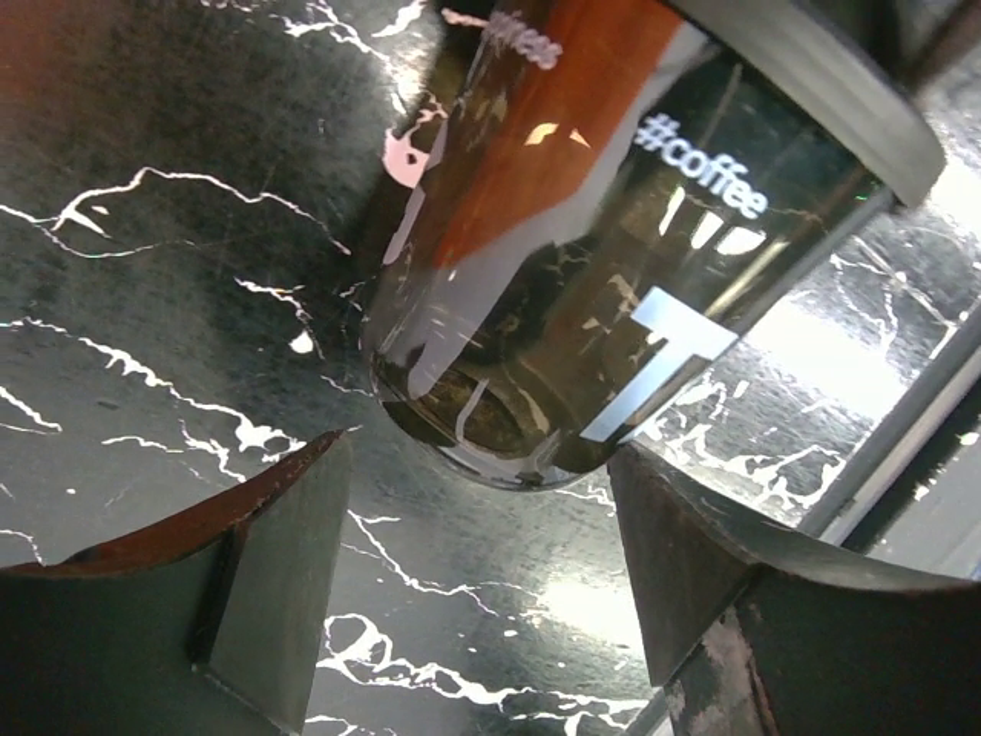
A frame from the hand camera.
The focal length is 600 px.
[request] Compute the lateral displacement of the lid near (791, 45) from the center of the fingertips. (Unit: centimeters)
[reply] 4.0 centimeters right or so.
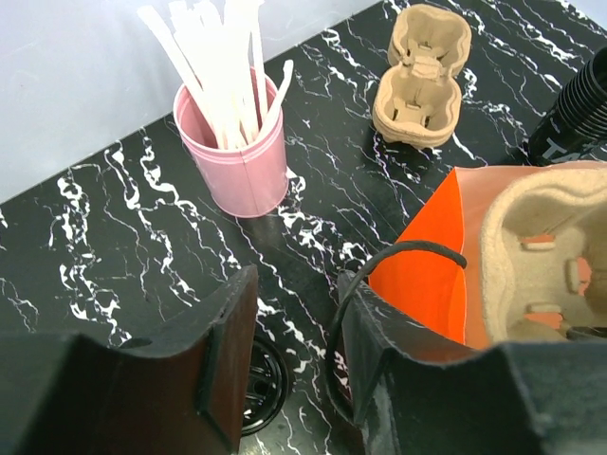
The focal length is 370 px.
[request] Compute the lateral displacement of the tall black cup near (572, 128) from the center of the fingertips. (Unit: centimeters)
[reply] 31.1 centimeters right or so.
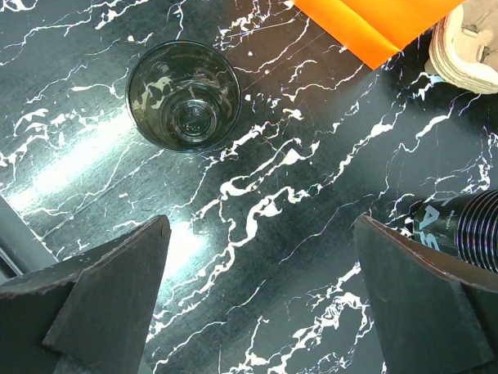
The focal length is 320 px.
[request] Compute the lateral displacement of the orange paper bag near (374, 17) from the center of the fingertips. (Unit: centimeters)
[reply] 10.6 centimeters right or so.
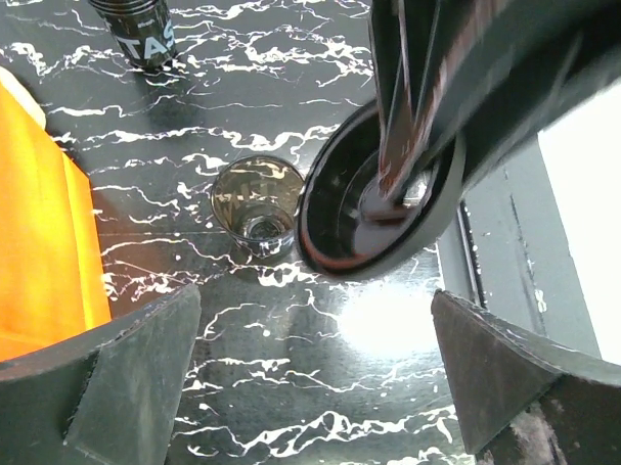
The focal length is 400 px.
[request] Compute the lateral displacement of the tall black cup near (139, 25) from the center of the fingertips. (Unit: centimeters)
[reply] 20.4 centimeters left or so.
